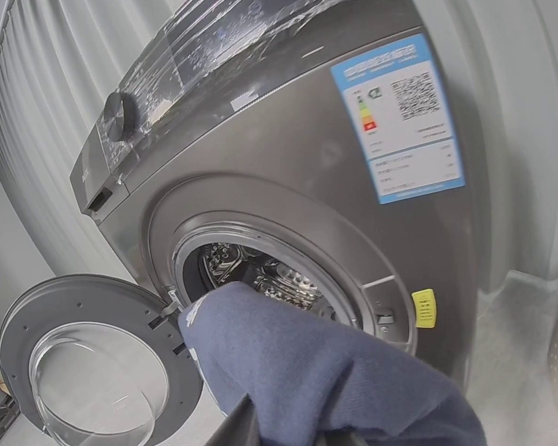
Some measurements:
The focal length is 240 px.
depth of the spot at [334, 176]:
196 mm
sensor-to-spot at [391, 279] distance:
221 mm
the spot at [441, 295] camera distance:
198 mm
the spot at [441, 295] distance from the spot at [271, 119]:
220 mm
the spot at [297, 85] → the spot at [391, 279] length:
191 mm
